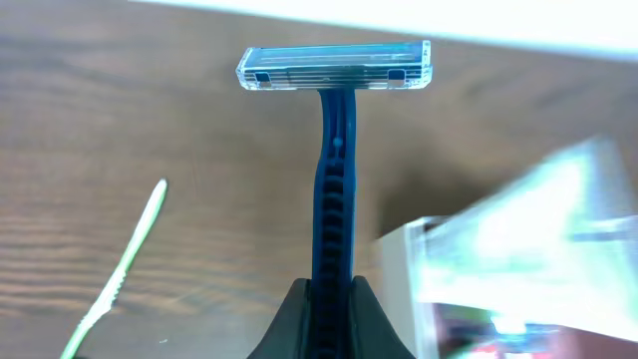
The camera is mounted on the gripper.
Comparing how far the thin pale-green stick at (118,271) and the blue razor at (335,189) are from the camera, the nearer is the blue razor.
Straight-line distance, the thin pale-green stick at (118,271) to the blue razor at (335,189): 28 cm.
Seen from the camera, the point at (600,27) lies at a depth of 43 cm.
